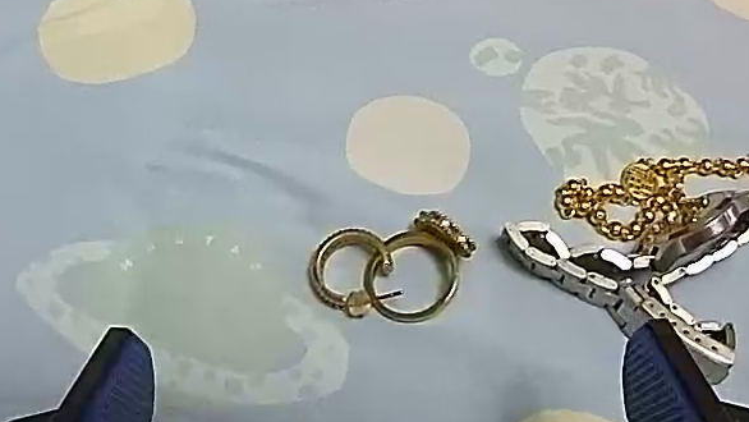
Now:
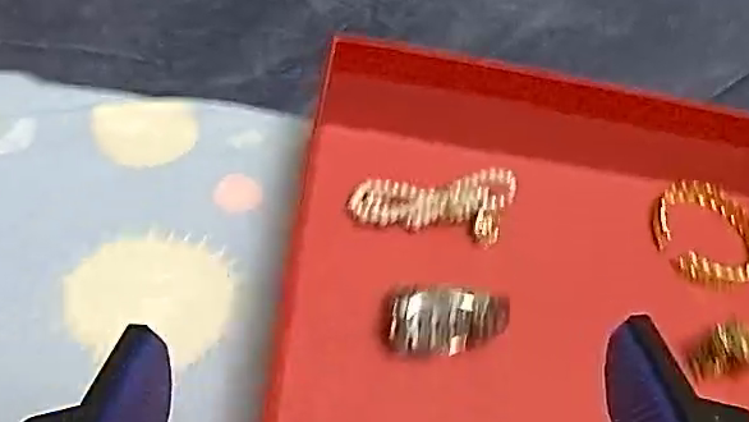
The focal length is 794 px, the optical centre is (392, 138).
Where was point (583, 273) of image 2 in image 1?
out of view
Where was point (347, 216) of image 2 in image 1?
out of view
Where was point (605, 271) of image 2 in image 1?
out of view
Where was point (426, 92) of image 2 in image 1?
out of view
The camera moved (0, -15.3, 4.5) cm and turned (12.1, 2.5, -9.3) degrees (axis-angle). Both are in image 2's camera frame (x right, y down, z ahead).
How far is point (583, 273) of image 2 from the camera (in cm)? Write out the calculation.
Same point in image 1: out of view, so can't triangulate
Depth by eye ≈ 32.7 cm
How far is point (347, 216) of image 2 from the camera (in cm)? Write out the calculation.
Same point in image 1: out of view, so can't triangulate
Depth by eye ≈ 32.5 cm
